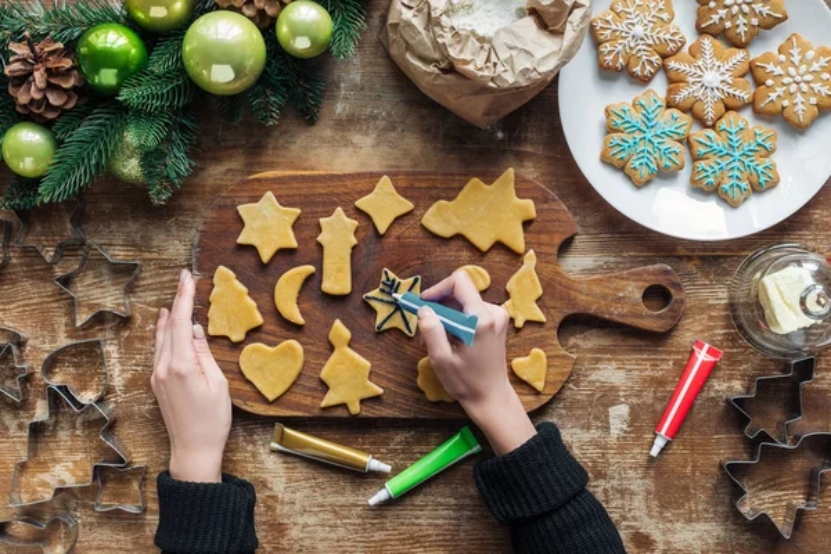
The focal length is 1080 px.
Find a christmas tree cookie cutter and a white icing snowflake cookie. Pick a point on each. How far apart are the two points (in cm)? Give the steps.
Christmas tree cookie cutter: at (32, 442), depth: about 91.1 cm
White icing snowflake cookie: at (794, 82), depth: about 90.3 cm
Gap in the image plane: about 70.5 cm
Depth gap = 91.1 - 90.3 = 0.8 cm
Straight-line distance = sqrt(gap in the image plane^2 + depth gap^2) = sqrt(70.5^2 + 0.8^2) = 70.5 cm
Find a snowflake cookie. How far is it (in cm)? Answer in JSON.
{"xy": [644, 137], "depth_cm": 90.2}
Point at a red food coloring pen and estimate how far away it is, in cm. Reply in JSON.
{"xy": [686, 394], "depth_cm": 91.6}
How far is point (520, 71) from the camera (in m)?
0.840
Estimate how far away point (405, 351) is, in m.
0.904
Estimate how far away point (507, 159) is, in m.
0.921
